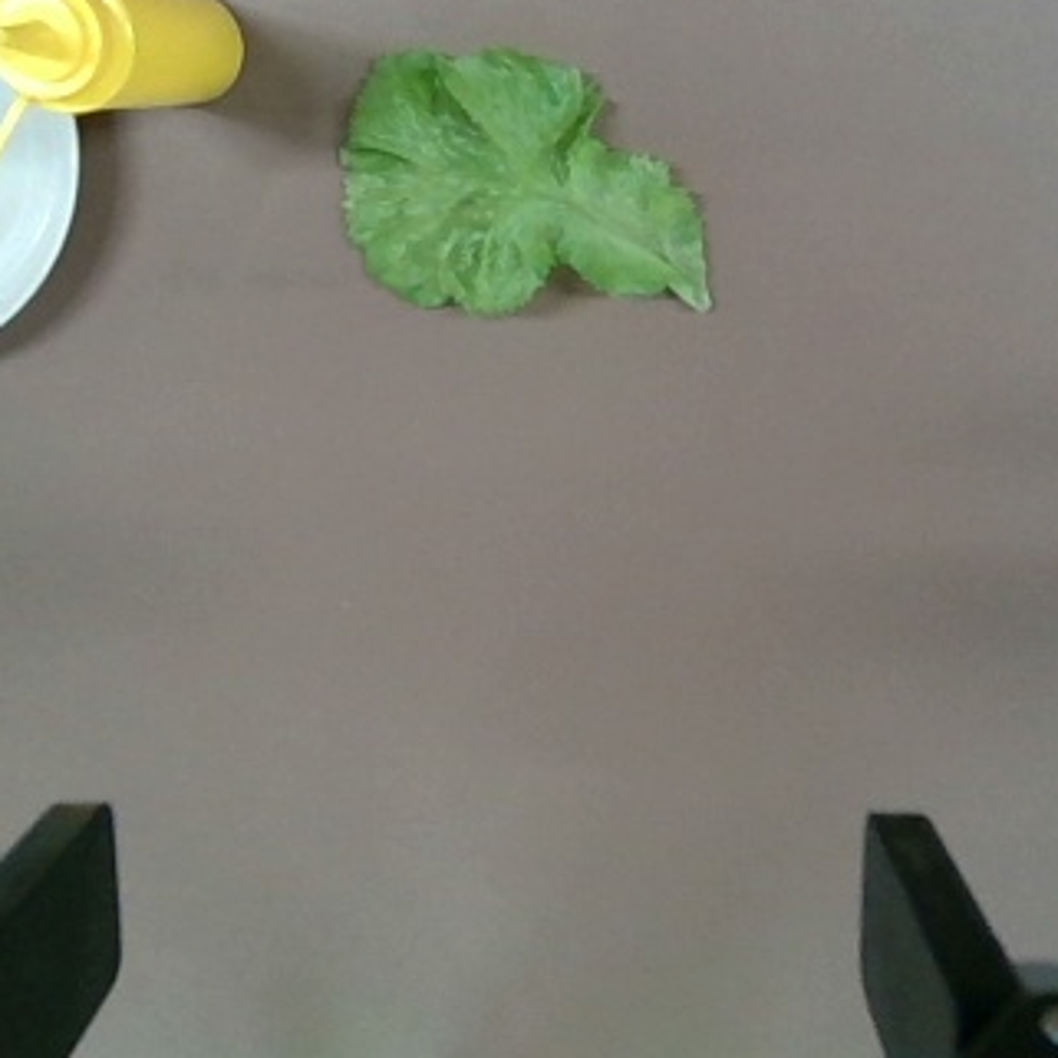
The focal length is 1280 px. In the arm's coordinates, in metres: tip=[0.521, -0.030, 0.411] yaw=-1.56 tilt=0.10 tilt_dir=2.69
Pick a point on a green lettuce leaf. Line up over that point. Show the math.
Green lettuce leaf: pixel (486, 182)
Where the gripper would land: (590, 326)
Offset right in the image ≈ -0.043 m
Offset up in the image ≈ 0.064 m
Image right, in the arm's axes = (cos(yaw), sin(yaw)) = (cos(-1.56), sin(-1.56)) = (0.011, -1.000)
Image up, in the arm's axes = (-sin(yaw), cos(yaw)) = (1.000, 0.011)
Move = offset right × image right + offset up × image up = -0.043 × (0.011, -1.000) + 0.064 × (1.000, 0.011) = (0.064, 0.044) m
New position = tip + move = (0.521, -0.030) + (0.064, 0.044) = (0.585, 0.014) m
Distance to move = √(0.064² + 0.044²) = 0.078 m
Lined up to begin with (within 0.02 m)? 0.078 ≥ 0.02, so no
